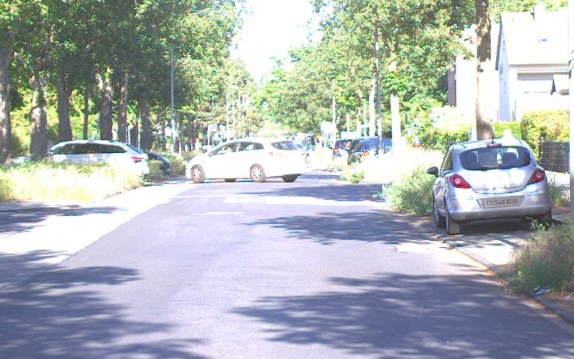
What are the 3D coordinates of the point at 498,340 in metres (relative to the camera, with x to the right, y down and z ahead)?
(1.62, 1.23, 15.84)

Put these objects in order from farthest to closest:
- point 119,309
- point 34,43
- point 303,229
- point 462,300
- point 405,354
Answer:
point 34,43
point 303,229
point 462,300
point 119,309
point 405,354

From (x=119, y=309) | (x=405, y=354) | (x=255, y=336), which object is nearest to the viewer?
(x=405, y=354)

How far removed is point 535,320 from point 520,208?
14.9 meters

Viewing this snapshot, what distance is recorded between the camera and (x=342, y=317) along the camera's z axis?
17.3 metres

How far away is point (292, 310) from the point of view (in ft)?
59.1

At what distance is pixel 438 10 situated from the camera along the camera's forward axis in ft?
219

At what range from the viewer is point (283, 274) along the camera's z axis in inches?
884

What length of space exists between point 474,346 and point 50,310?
4556 mm

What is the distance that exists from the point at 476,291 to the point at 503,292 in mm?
284

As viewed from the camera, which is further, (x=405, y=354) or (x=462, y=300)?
(x=462, y=300)

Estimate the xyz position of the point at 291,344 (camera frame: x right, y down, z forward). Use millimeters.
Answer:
(33, 1194, 15104)

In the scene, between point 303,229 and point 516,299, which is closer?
point 516,299

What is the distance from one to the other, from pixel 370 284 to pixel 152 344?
635 cm

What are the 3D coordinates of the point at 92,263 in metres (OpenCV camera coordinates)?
(-2.35, 1.01, 25.11)

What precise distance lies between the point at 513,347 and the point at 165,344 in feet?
8.41

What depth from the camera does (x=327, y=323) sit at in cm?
1669

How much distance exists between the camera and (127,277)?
73.7 ft

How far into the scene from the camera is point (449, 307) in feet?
62.4

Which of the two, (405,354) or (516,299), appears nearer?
(405,354)

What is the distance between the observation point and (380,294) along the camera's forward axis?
20.1 meters

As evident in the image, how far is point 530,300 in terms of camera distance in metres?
20.3

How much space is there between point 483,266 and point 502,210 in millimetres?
7490
